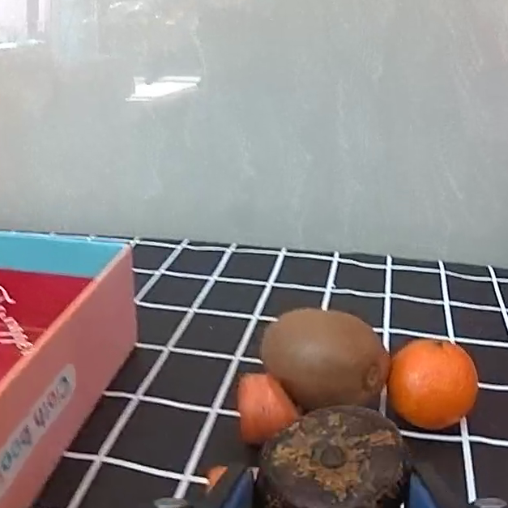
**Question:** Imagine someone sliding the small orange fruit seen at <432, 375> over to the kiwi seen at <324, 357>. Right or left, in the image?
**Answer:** Left

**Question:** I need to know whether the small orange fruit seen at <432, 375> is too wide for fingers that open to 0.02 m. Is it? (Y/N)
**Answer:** Y

